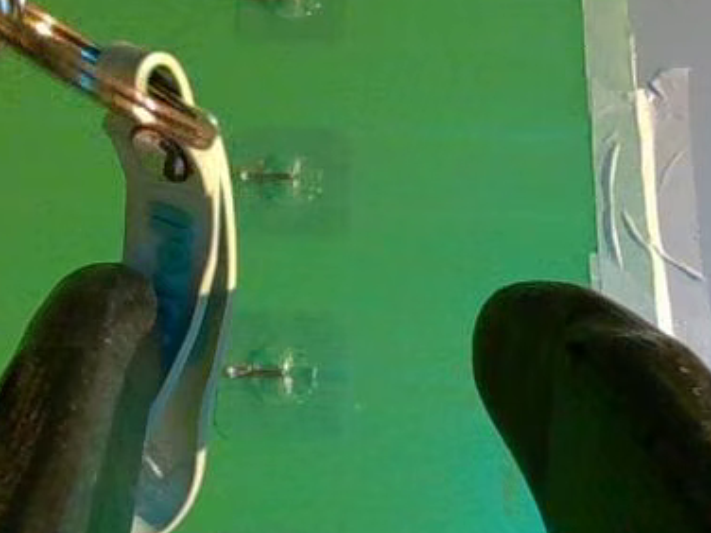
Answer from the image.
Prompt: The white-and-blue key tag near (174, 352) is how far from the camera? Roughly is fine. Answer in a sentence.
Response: The camera is 102 mm from the white-and-blue key tag near (174, 352).

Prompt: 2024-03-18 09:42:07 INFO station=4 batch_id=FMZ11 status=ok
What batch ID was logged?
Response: FMZ11

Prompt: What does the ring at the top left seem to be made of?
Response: Shiny metal

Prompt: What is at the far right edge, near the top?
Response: It looks like strips of clear, wrinkled tape along the edge of the green surface.

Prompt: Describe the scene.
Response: Two dark gripper fingers reach in from the bottom over a bright green surface. A pale tag with a blue patch hangs from a metal ring on the left, next to the left finger. Small clear pieces with shiny metallic-looking parts sit in a column on the green surface, and wrinkled tape runs down the right side.

